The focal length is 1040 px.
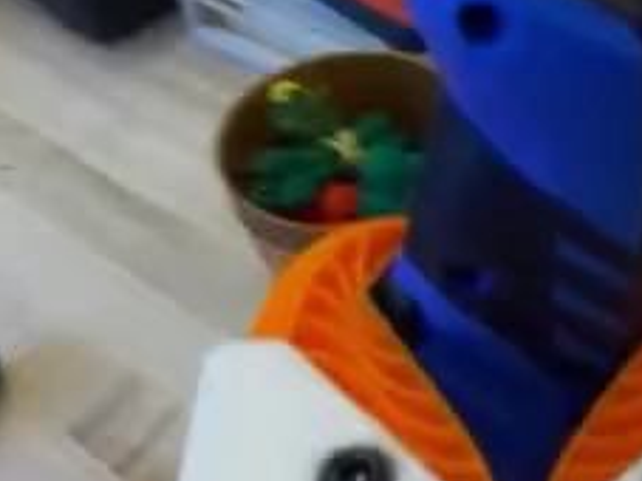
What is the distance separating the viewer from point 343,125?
0.600 m

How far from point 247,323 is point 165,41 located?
29.3 centimetres

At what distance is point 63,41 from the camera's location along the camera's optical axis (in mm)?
822

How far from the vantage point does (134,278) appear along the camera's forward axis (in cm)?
64.0

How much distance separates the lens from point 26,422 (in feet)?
1.902

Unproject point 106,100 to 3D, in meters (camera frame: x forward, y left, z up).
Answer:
(0.765, 0.148, 0.099)

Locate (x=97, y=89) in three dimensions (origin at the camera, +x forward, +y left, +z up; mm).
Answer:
(774, 155, 109)

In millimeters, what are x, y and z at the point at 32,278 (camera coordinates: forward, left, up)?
(652, 166, -22)

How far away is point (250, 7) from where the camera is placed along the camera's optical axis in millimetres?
769

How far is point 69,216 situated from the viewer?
68.5cm

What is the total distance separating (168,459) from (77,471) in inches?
1.75

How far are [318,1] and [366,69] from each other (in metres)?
0.138

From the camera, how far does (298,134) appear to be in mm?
581

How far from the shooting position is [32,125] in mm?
754

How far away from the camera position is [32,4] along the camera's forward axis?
861 millimetres
